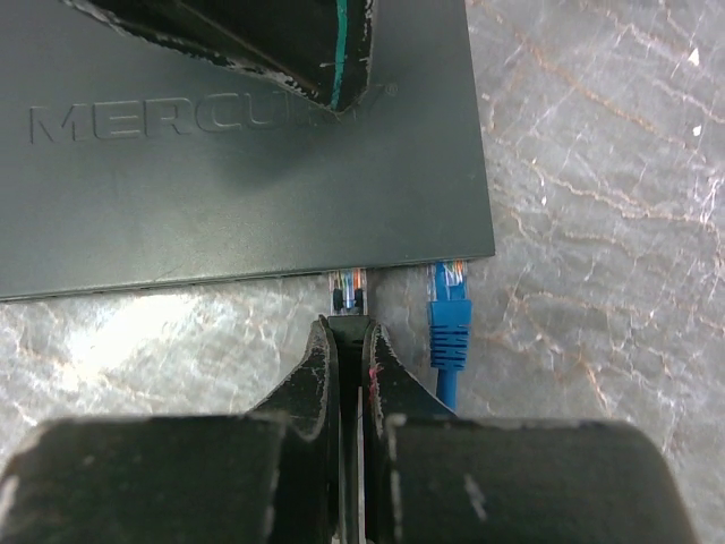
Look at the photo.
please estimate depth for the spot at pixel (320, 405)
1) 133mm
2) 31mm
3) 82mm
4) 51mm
3
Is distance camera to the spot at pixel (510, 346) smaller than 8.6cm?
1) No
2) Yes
1
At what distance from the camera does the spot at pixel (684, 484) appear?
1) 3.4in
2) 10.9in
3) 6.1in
3
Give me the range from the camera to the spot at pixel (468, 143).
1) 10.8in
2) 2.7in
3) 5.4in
3
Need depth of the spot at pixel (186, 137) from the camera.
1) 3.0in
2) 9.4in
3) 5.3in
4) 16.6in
3
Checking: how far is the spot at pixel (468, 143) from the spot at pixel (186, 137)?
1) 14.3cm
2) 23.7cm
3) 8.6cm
3
